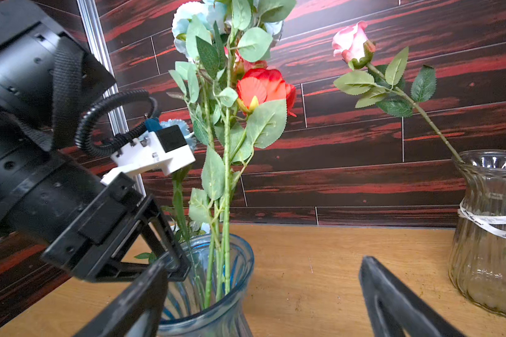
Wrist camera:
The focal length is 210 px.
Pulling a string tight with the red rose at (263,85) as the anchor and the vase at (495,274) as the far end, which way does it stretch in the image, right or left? right
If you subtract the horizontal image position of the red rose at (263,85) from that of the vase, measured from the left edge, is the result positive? yes
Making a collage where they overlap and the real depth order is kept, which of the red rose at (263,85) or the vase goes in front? the red rose
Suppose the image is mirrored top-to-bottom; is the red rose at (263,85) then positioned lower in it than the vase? yes
